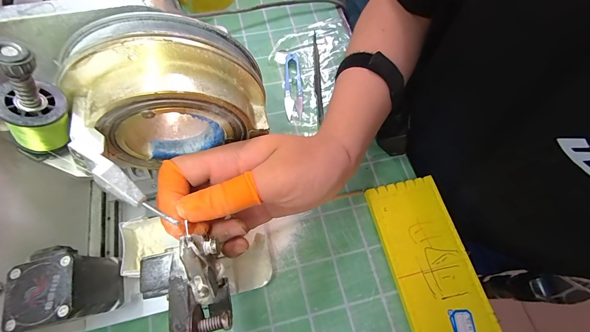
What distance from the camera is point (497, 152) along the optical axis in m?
0.293

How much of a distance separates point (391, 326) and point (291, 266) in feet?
0.378

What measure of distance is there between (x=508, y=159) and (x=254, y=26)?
379 millimetres

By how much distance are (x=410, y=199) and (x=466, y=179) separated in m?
0.065

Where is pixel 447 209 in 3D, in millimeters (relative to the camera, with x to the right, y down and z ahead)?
(170, 48, 303)

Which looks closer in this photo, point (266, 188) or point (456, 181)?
point (266, 188)

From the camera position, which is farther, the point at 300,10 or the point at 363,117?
the point at 300,10

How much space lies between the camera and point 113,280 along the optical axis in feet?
0.727

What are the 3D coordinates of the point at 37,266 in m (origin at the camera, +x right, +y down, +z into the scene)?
(-0.172, 0.067, 0.181)

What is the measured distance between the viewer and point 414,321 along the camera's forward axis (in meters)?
0.260

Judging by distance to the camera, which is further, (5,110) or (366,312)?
(366,312)

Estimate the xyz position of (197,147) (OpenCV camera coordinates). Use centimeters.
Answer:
(-7.3, -1.4, 20.1)

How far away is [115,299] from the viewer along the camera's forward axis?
0.711 feet

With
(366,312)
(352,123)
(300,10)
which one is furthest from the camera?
(300,10)

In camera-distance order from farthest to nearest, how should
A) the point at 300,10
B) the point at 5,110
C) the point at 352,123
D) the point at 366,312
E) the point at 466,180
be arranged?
the point at 300,10
the point at 466,180
the point at 366,312
the point at 352,123
the point at 5,110

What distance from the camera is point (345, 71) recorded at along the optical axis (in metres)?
0.276

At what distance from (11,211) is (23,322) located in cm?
8.3

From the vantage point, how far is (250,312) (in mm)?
272

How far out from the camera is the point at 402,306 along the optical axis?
0.276m

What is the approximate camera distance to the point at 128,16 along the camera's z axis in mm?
136

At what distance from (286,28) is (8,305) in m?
0.421

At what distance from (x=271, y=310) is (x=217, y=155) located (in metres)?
0.181

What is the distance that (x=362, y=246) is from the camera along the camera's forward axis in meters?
0.296
